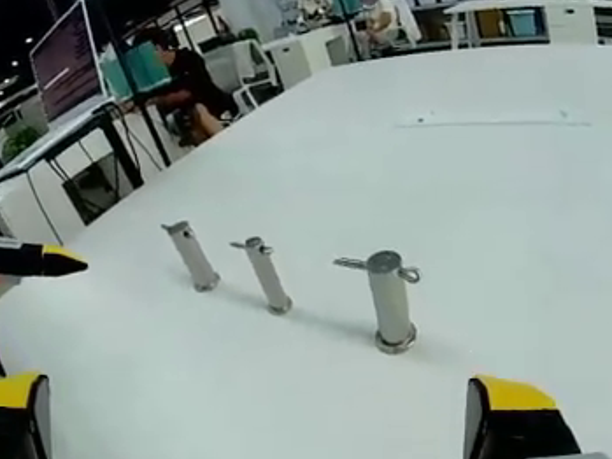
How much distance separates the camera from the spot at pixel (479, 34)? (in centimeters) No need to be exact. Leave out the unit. 415
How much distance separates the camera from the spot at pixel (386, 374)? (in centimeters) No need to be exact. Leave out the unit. 21
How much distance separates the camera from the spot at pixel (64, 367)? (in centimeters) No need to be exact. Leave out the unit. 28
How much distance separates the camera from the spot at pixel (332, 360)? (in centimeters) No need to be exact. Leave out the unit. 23
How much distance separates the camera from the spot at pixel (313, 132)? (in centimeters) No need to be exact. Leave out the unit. 63
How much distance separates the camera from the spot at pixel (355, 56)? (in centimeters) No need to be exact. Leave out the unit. 389
